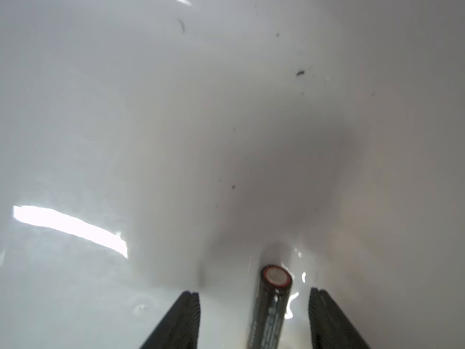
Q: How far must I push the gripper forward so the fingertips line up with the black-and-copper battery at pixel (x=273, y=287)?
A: 0.007 m
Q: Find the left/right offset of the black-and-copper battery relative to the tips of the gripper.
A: 0.007 m right
